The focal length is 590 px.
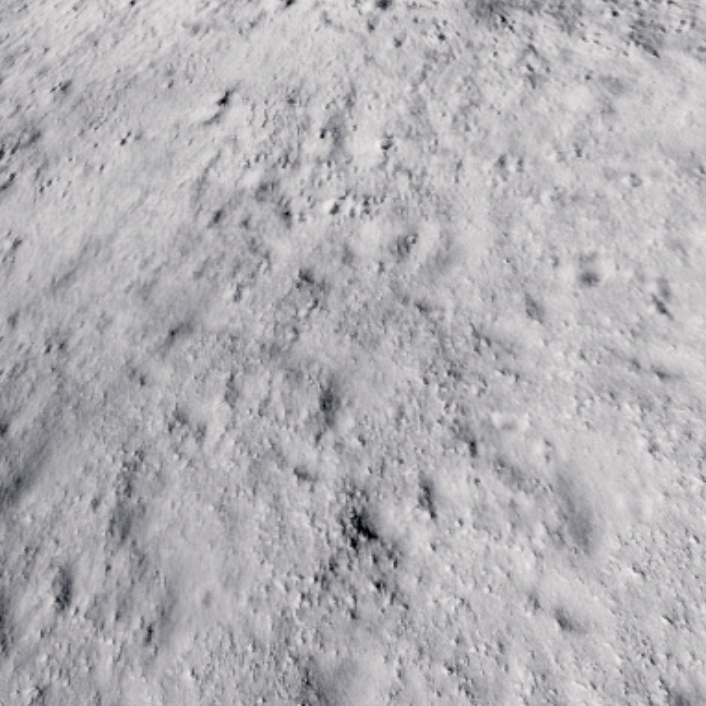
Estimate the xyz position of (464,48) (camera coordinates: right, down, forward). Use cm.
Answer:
(343, -948, 1792)

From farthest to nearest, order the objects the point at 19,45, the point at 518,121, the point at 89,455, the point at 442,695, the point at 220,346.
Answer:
the point at 19,45 → the point at 518,121 → the point at 220,346 → the point at 89,455 → the point at 442,695

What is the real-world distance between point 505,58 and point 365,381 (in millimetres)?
11723

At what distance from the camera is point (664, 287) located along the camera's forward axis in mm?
10976

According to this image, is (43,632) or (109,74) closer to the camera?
(43,632)

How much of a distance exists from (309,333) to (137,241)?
20.1ft

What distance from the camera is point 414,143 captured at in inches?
609

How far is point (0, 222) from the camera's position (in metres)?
16.2

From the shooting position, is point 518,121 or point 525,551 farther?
point 518,121

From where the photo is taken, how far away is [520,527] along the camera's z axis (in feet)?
29.3

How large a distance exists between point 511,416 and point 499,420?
7.3 inches

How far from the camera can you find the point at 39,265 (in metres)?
14.7

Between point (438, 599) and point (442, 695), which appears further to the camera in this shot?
point (438, 599)

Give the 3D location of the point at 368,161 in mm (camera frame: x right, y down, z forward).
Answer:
(384, -5127, 15393)

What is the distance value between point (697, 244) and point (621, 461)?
4.77 metres

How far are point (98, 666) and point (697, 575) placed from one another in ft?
25.7

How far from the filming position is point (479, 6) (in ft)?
63.6

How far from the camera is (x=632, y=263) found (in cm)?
1148

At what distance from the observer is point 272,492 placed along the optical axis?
990cm

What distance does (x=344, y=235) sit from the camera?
1374 centimetres

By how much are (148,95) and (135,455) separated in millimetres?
15176

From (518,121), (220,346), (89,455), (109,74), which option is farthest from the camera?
(109,74)

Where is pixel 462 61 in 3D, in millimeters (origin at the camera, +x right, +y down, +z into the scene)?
(3283, -8836, 17476)
